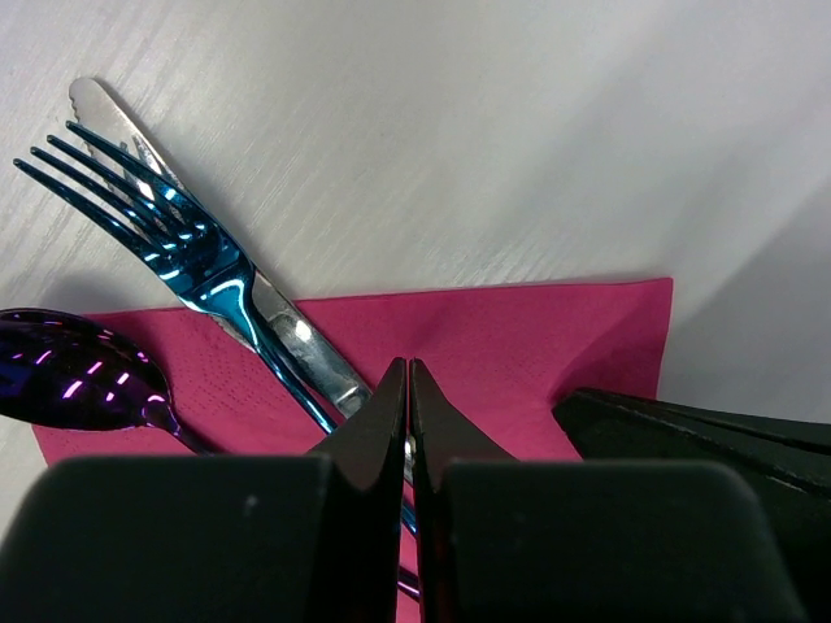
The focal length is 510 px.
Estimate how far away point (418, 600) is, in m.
0.19
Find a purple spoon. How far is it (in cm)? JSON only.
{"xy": [73, 375], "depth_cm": 13.3}
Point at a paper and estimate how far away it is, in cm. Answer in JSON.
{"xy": [509, 349], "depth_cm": 16.4}
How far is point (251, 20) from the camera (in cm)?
12.5
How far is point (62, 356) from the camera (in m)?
0.13
